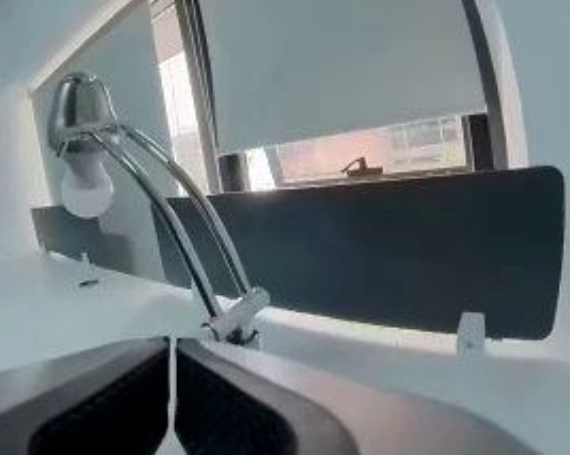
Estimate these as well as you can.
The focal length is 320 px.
Q: From this vantage point, how far off is the spot at pixel 334,334 in cm?
A: About 58.8cm
Q: distance camera the spot at pixel 347,302
Measure in cm.
A: About 57.3cm
Q: ok so the spot at pixel 232,234 and the spot at pixel 111,26, which one is further away from the camera in this shot
A: The spot at pixel 111,26
